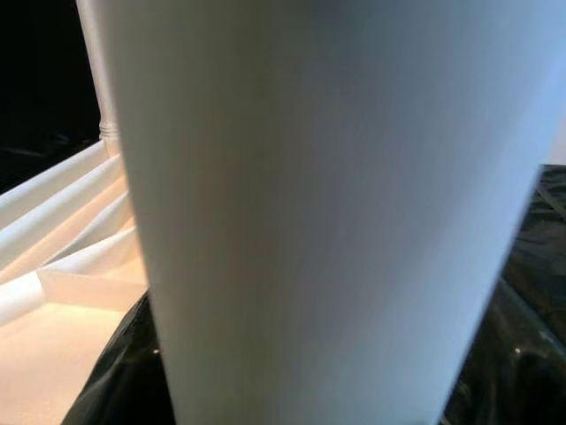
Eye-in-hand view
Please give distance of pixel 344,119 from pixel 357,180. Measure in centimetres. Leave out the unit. 0.8
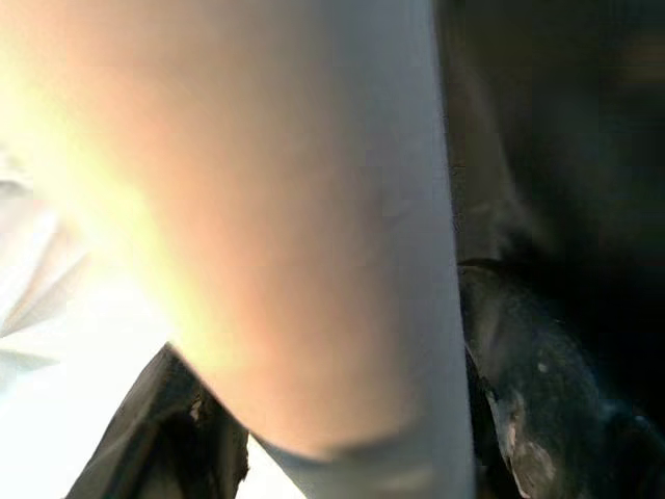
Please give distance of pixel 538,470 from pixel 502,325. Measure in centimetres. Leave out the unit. 2.2
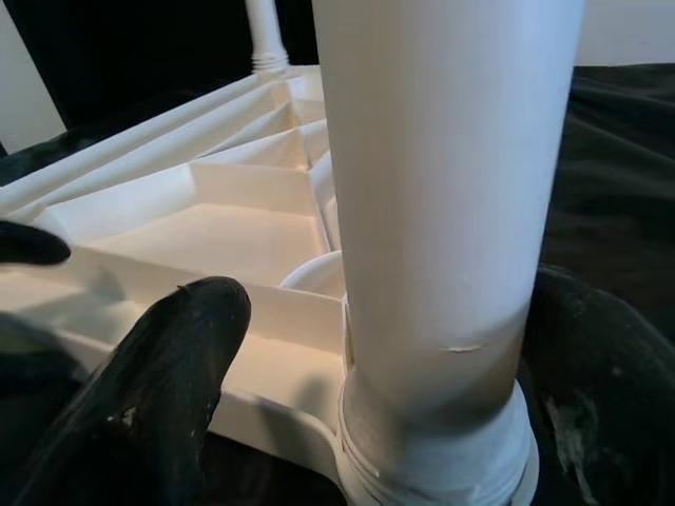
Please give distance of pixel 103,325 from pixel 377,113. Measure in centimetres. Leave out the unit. 19.0
